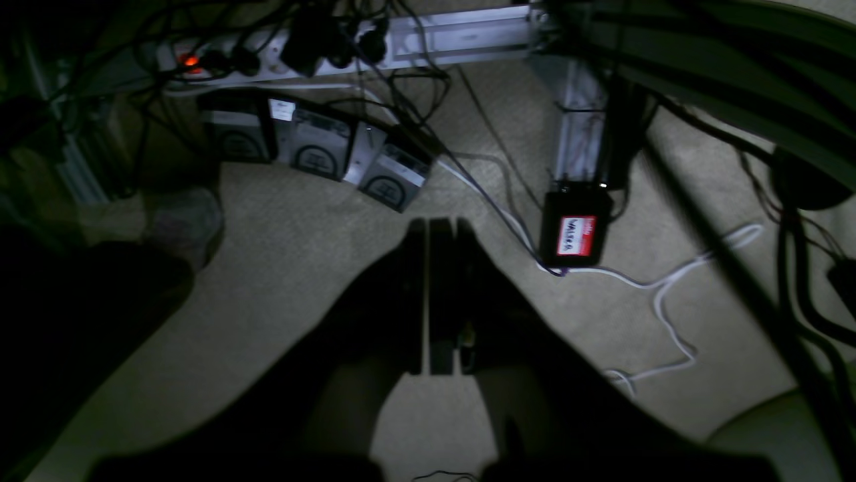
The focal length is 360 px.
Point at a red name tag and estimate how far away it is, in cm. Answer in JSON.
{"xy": [577, 230], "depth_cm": 59.1}
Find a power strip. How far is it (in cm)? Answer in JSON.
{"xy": [267, 49], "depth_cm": 44.4}
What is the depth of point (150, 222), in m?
0.631
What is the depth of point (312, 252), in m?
0.720
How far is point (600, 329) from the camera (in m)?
0.867
